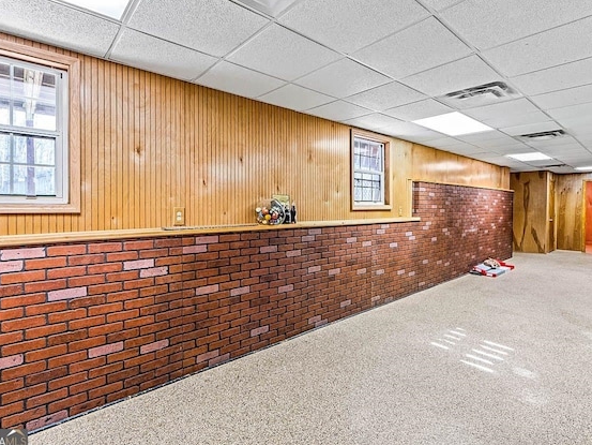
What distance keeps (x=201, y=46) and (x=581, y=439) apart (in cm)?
367

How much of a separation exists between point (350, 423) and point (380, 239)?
3011 millimetres

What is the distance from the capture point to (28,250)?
2.23m

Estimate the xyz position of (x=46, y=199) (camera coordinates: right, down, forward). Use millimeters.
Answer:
(-1830, -165, 2488)

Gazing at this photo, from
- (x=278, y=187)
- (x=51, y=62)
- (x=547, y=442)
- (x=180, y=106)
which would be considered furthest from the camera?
(x=278, y=187)

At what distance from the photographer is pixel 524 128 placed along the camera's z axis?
4626mm

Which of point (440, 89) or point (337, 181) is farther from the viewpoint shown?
point (337, 181)

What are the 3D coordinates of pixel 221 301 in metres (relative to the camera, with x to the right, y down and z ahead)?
(-0.71, 0.75, 3.18)

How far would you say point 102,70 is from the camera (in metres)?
2.66

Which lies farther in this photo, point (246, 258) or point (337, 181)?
point (337, 181)

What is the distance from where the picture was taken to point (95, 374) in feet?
8.23

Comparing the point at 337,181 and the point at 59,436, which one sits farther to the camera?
the point at 337,181

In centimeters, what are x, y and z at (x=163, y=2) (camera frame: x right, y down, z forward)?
(-76, -126, 193)

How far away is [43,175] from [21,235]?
0.49m

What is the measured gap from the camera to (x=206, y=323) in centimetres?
308

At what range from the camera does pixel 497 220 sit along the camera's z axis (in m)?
8.62

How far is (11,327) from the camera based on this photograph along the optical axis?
220 centimetres

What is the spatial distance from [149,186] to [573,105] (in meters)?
4.48

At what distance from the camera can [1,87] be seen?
237 centimetres

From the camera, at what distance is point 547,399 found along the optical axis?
98.7 inches

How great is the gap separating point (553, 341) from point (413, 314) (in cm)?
153

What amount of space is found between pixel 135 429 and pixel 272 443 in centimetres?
94

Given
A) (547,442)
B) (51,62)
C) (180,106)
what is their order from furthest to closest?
(180,106)
(51,62)
(547,442)
